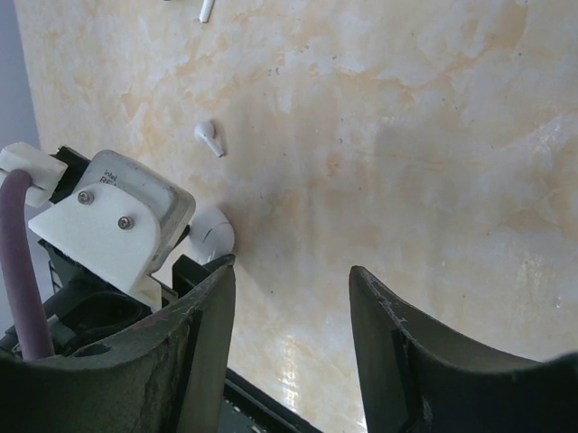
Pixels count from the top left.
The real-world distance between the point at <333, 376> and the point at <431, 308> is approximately 103 mm.
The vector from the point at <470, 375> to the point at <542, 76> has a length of 159 mm.
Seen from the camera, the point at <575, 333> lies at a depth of 167 mm.
